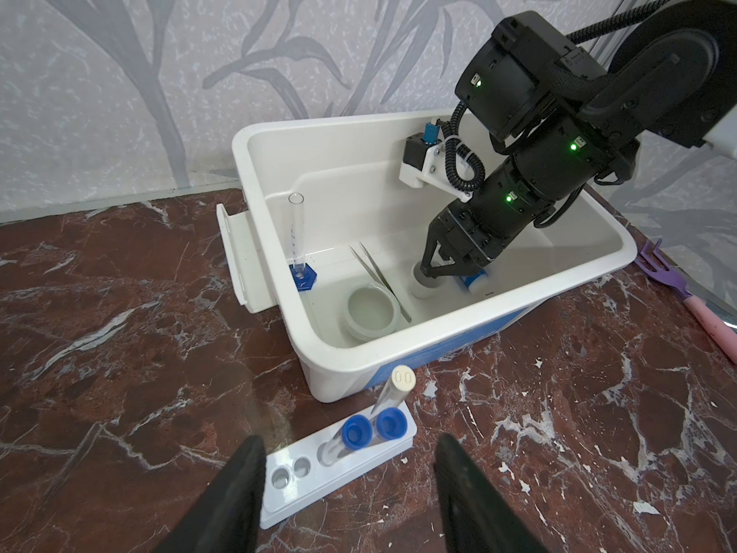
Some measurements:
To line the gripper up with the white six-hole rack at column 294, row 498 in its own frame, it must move 6.5 inches down.
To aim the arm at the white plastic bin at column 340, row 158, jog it 0.3 inches to the left and 1.6 inches up.
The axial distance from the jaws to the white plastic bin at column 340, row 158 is 12.0 inches.
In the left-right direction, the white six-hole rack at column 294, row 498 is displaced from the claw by 1.7 inches to the left.
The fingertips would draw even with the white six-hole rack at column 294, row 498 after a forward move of 3.2 inches.
